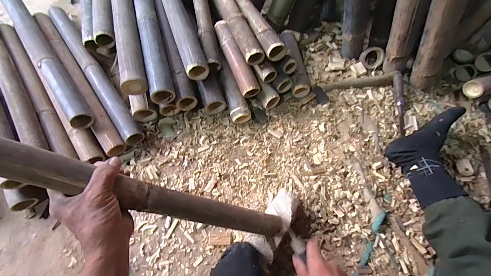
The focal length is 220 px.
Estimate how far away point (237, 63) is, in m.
0.655
